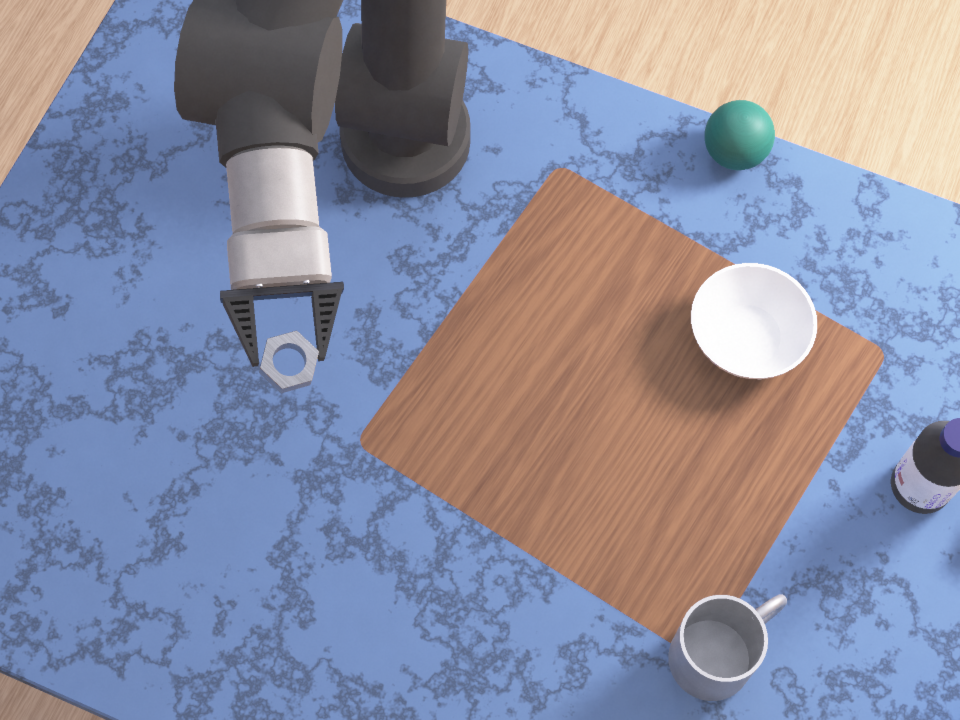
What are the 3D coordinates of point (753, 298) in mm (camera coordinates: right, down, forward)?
(254, -57, 1522)

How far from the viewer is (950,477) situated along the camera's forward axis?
136.7 centimetres

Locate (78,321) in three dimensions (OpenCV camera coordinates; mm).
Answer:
(-371, -36, 1513)

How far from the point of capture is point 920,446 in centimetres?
137.7

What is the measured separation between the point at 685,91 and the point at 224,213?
40.43 inches

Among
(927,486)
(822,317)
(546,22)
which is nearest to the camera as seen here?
(927,486)

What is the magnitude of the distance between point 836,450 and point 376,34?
550 mm

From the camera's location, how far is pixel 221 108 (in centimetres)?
120.1

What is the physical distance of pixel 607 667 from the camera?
1.394 meters

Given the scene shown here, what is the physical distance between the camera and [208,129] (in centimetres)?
159.4

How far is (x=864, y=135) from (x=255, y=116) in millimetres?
1392

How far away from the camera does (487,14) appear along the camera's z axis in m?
2.440

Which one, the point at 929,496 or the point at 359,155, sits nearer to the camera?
the point at 929,496

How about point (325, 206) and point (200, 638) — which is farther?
point (325, 206)

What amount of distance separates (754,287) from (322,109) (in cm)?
48.8

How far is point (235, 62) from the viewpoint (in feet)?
3.880

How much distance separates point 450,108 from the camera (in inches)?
57.22
